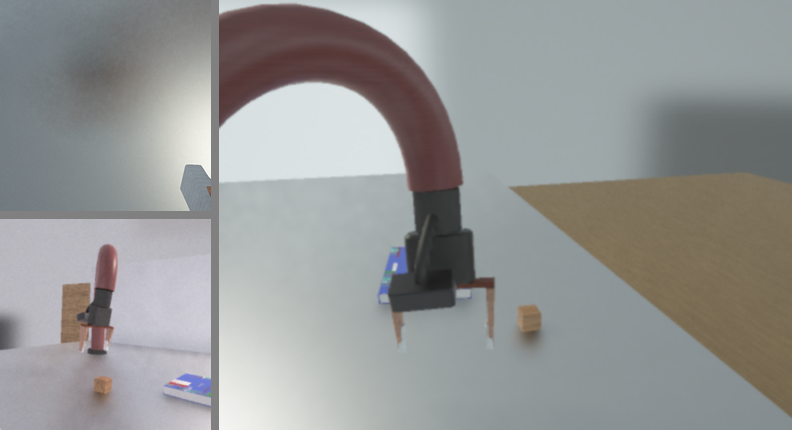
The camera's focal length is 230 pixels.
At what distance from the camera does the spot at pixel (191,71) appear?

5.7 in

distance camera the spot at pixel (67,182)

6.5 in

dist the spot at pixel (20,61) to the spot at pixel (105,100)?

2.4 in

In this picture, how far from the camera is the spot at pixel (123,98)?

5.9 in

